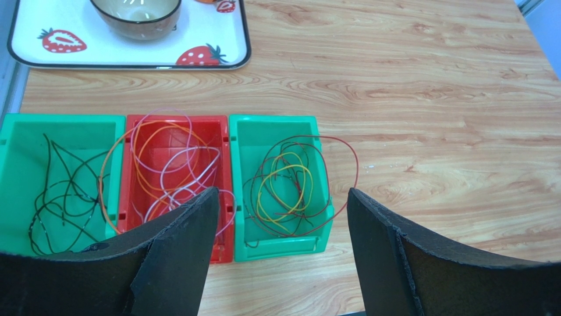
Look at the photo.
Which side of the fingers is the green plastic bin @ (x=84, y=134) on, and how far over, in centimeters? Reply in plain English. In the left-right direction, the green plastic bin @ (x=84, y=134) is displaced from the claw by 24.9 cm to the left.
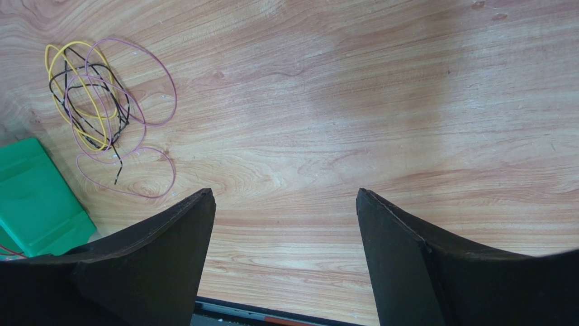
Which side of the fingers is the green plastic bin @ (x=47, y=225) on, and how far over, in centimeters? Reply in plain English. In the left-right direction, the green plastic bin @ (x=47, y=225) is displaced from the claw by 29.4 cm to the left.
